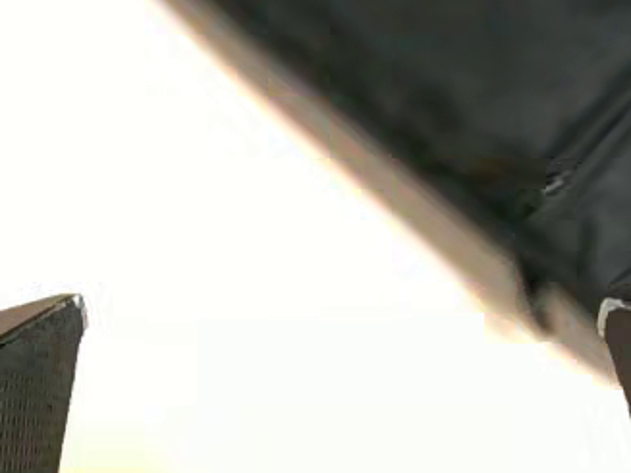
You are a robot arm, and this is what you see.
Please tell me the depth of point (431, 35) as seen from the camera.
around 22.8 centimetres
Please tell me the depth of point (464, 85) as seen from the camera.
around 22.1 centimetres
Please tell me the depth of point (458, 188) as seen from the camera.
around 21.9 centimetres
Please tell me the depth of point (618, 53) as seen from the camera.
around 21.5 centimetres
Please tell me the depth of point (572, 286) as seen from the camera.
around 20.2 centimetres
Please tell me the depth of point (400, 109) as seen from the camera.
around 22.7 centimetres
